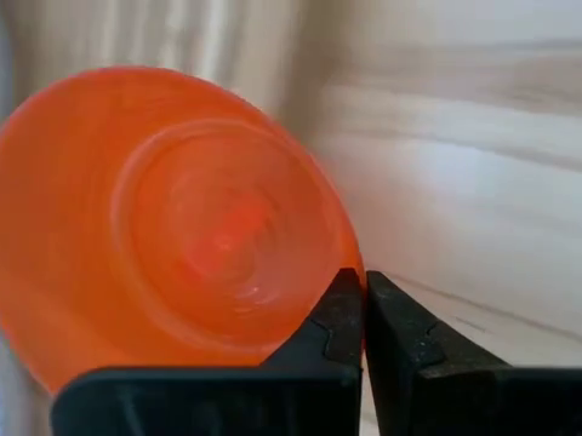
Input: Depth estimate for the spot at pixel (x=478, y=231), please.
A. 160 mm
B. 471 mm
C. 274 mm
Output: A
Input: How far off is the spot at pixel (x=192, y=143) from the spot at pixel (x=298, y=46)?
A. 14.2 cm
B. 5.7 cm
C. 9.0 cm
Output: C
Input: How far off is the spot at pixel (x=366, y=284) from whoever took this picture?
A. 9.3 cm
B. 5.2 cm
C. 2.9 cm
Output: A
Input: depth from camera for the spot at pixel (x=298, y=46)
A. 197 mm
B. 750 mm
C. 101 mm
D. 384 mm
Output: A
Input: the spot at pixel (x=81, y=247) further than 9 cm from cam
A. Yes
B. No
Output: A
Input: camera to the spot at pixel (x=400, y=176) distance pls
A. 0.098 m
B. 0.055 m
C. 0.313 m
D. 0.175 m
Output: D
